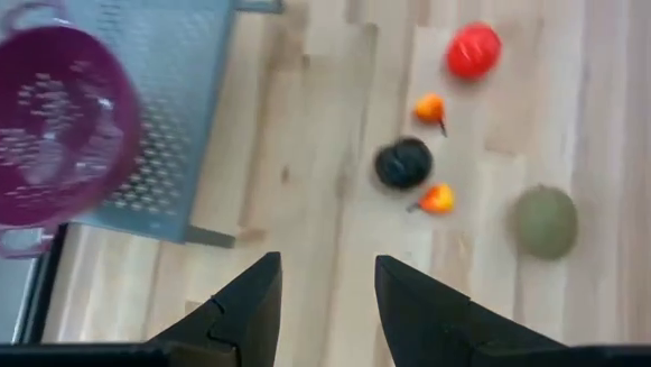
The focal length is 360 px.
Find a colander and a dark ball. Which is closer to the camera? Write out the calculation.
Colander: at (44, 130), depth ≈ 29.6 cm
Dark ball: at (402, 161), depth ≈ 35.3 cm
Depths: 29.6 < 35.3
Closer: colander
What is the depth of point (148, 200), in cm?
29.9
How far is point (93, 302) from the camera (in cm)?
44.3
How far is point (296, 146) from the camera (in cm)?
43.0
